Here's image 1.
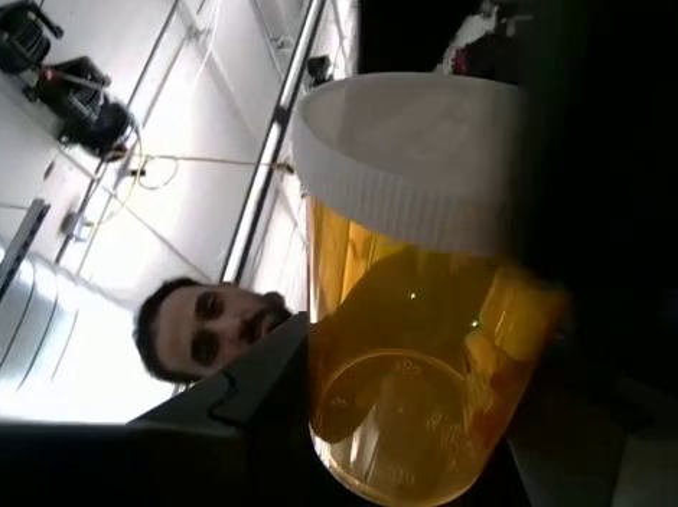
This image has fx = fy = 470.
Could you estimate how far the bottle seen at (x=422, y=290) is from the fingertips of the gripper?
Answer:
I estimate 3.9 centimetres.
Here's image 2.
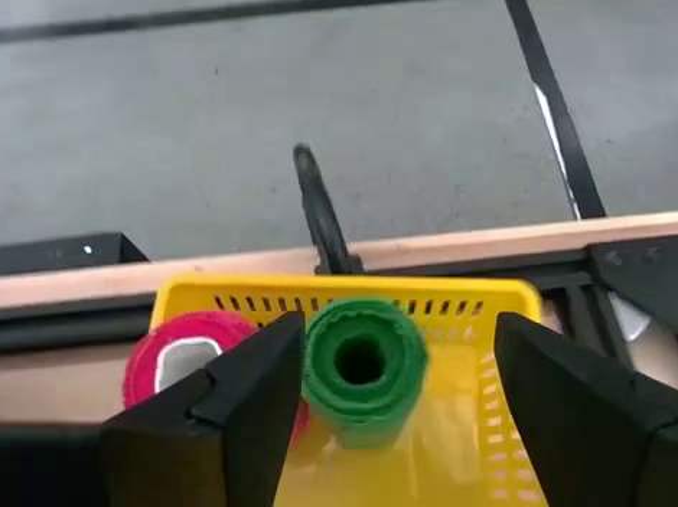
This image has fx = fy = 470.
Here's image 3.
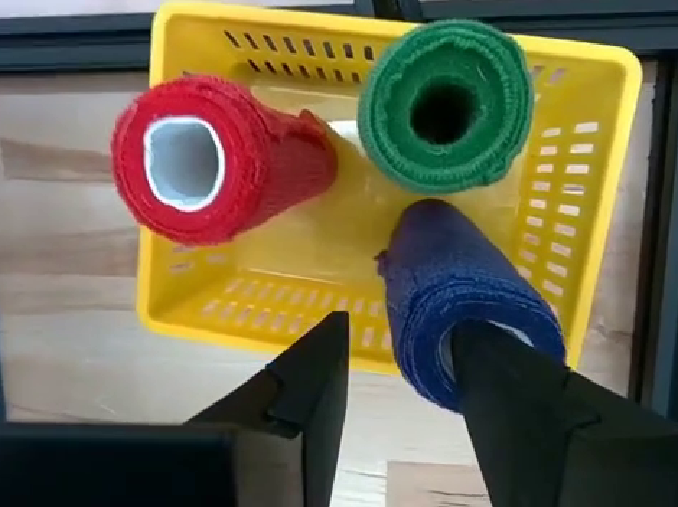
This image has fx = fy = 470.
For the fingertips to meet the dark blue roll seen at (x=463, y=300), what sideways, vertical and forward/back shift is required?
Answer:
It needs 1.1 centimetres right, 1.2 centimetres up and 0.9 centimetres back.
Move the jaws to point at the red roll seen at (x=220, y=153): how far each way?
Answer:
The offset is 4.2 centimetres left and 3.9 centimetres up.
